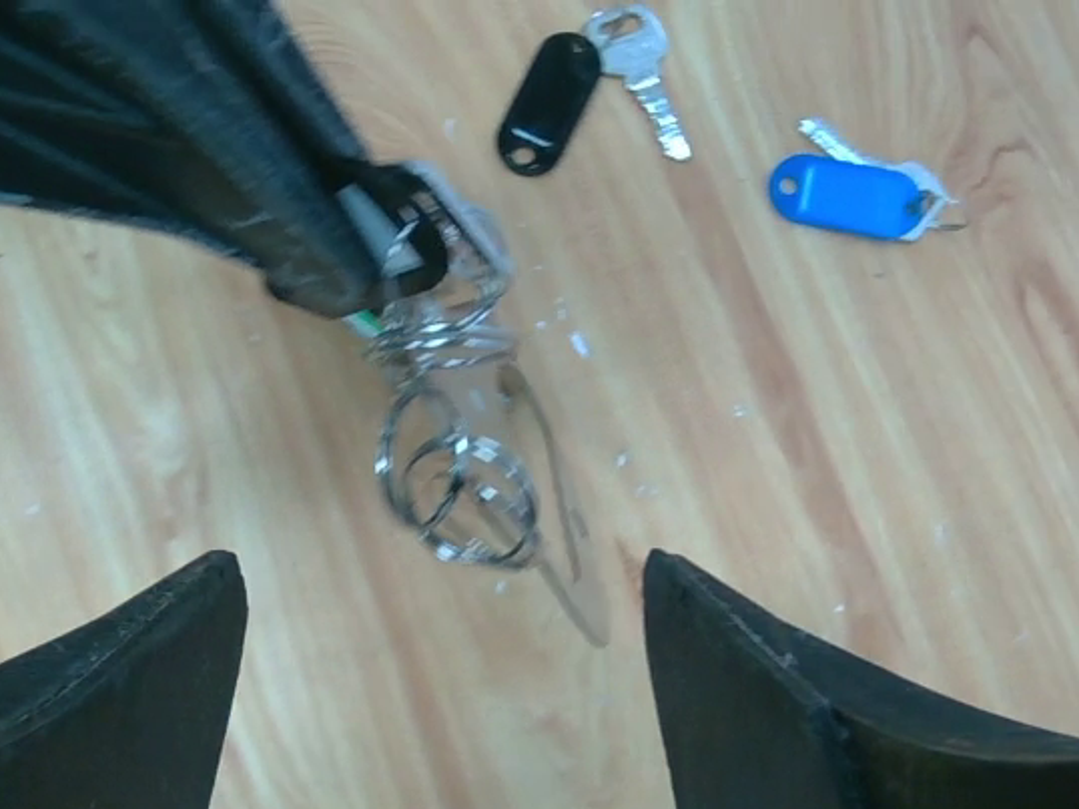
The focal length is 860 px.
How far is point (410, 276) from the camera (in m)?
0.118
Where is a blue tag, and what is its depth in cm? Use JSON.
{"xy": [857, 199], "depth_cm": 26.9}
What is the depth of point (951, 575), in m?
0.269
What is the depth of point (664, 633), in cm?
13.3
